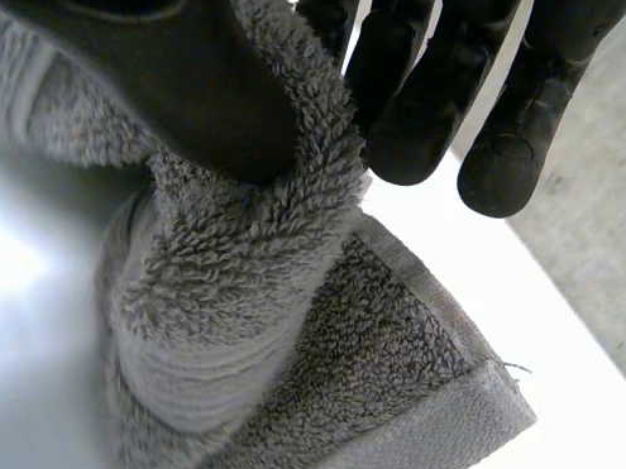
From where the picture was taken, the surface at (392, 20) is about 134 mm away.
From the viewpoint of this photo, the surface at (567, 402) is 422 mm away.
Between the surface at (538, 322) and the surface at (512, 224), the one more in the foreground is the surface at (538, 322).
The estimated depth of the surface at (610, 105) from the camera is 520 mm.
